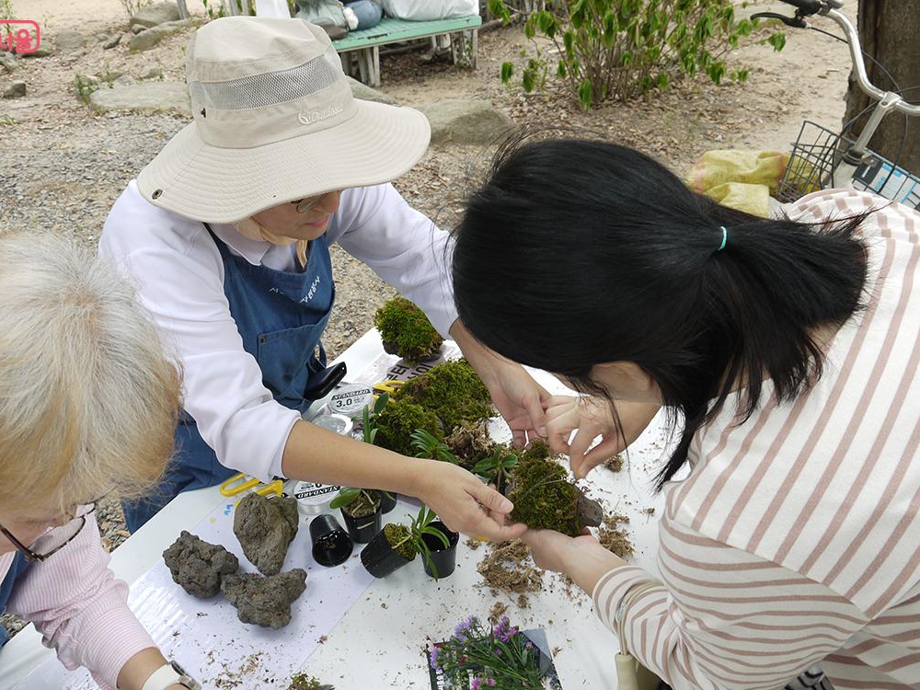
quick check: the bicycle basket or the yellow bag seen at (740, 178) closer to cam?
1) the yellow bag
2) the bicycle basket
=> 2
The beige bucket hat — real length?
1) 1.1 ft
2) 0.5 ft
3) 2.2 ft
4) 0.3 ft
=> 1
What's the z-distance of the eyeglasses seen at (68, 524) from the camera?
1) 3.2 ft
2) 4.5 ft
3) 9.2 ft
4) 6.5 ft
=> 1
